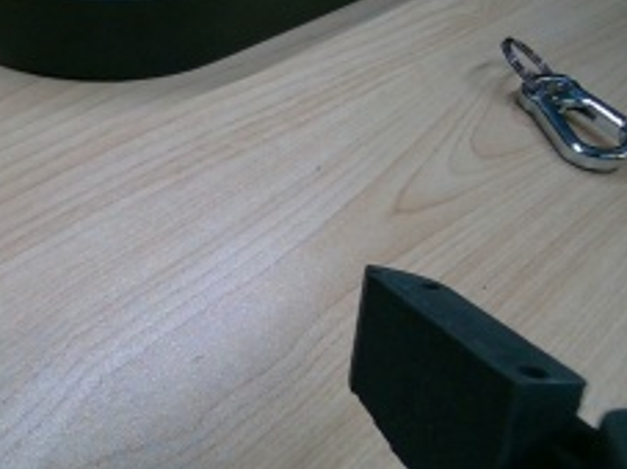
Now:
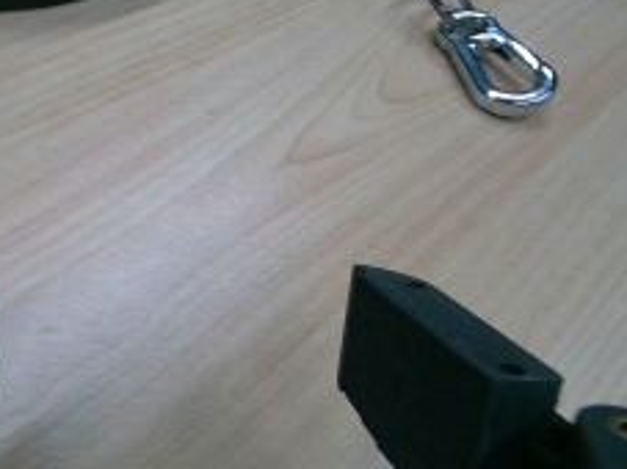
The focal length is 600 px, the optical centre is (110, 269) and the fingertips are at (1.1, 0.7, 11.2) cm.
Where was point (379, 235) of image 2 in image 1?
[489, 278]
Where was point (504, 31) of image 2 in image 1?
[584, 92]
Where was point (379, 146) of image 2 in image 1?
[479, 197]
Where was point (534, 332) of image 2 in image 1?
out of view
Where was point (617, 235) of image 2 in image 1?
out of view
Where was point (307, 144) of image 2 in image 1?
[412, 196]
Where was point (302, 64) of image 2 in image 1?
[397, 124]
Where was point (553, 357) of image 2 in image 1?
out of view
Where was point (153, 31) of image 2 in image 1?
[259, 96]
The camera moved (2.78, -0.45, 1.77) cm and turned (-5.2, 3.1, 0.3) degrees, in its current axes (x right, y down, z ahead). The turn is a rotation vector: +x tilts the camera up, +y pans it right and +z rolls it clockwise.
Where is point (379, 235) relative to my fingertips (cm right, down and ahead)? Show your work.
In image 1: (489, 278)
Lens distortion: small
With the camera's turn undone = (489, 278) rotated by (5.2, -3.1, -0.3) degrees = (446, 222)
Parallax in x = 446 - 379 = 67 px
Pixels from centre = 446 - 110 = 336 px
Depth = (focal length * move right - pixels from centre * move ahead) / parallax = (600 * 2.78 - 336 * 1.77) / 67 = (1668 - 594.72) / 67 = 1073.28 / 67 = 16.0 cm
Right of the camera = (x - centre x) * depth / focal length = (379 - 110) * 16.0 / 600 = 7.2 cm
Down from the camera = (y - centre y) * depth / focal length = (235 - 269) * 16.0 / 600 = -0.9 cm
From the fingertips = (right, down, depth) - fingertips = (7.2, -0.9, 16.0) - (1.1, 0.7, 11.2) = (6.1, -1.6, 4.8) cm
Would the fingertips close on that exact spot? no
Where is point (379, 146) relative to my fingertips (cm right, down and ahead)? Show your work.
In image 1: (479, 197)
Lens distortion: small
With the camera's turn undone = (479, 197) rotated by (5.2, -3.1, -0.3) degrees = (440, 142)
Parallax in x = 440 - 379 = 61 px
Pixels from centre = 440 - 110 = 330 px
Depth = (focal length * move right - pixels from centre * move ahead) / parallax = (600 * 2.78 - 330 * 1.77) / 61 = (1668 - 584.1) / 61 = 1083.9 / 61 = 17.8 cm
Right of the camera = (x - centre x) * depth / focal length = (379 - 110) * 17.8 / 600 = 8.0 cm
Down from the camera = (y - centre y) * depth / focal length = (146 - 269) * 17.8 / 600 = -3.6 cm
From the fingertips = (right, down, depth) - fingertips = (8.0, -3.6, 17.8) - (1.1, 0.7, 11.2) = (6.9, -4.3, 6.6) cm
Would the fingertips close on that exact spot? no
